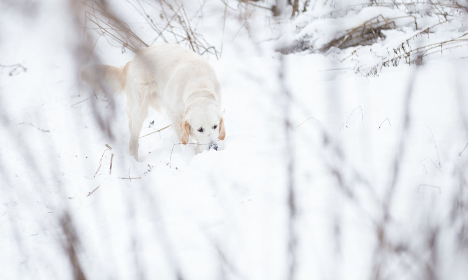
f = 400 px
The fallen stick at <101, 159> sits 1.98 metres from the camera.
